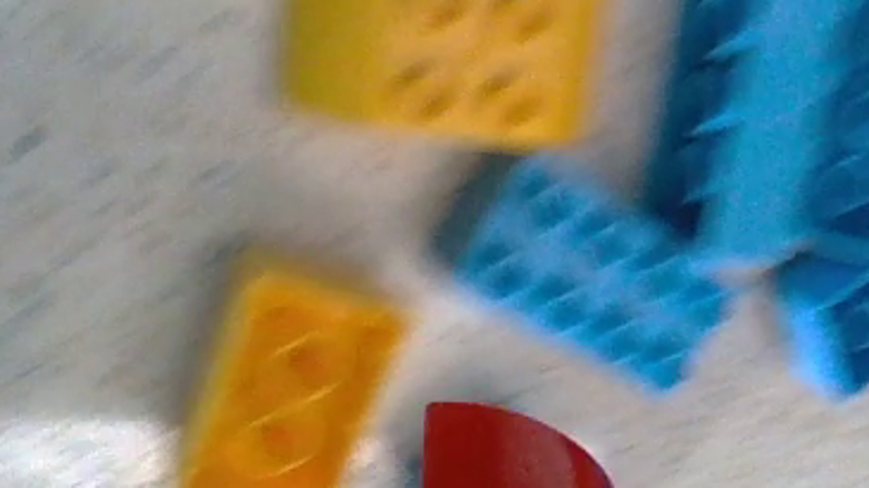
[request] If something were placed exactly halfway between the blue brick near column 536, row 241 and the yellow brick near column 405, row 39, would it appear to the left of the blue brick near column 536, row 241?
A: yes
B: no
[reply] A
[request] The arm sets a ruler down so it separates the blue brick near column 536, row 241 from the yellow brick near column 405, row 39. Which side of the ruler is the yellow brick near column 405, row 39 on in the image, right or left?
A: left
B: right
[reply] A
